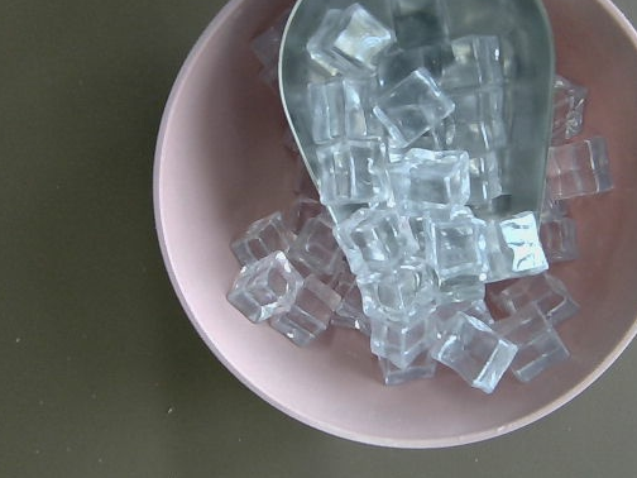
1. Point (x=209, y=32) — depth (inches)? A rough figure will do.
Roughly 9in.
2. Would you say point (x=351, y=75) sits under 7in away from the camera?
nope
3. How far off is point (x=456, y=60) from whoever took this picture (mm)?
Somewhere near 217mm.
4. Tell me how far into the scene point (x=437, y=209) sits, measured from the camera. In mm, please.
217mm from the camera.
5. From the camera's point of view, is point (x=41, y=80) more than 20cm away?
yep
